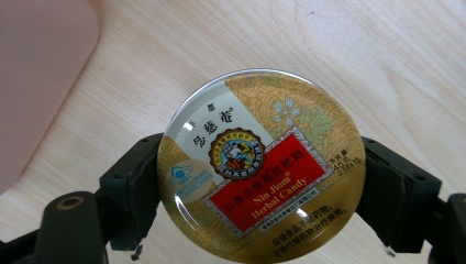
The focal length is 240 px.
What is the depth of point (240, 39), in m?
0.138
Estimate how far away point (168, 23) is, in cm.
13.7
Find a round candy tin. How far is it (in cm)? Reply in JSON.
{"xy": [261, 162], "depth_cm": 6.8}
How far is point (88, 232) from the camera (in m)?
0.049
